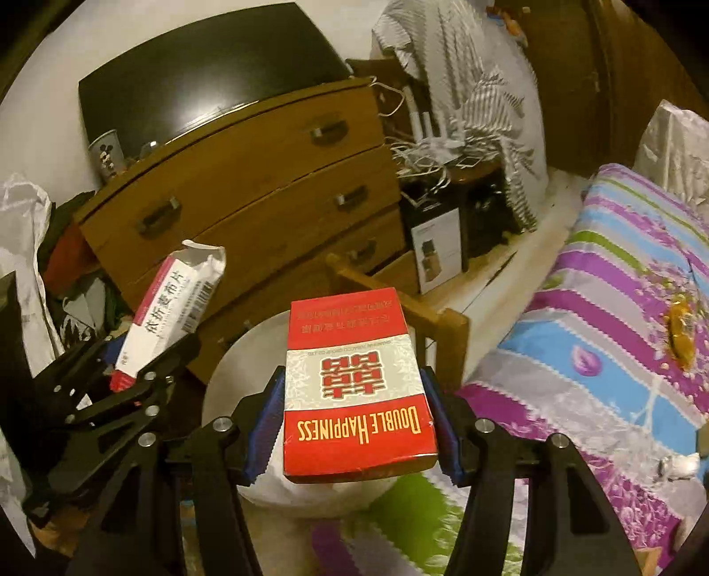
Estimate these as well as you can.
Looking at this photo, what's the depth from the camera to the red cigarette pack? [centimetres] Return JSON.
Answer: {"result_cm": 8.8}
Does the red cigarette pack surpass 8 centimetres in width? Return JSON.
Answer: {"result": false}
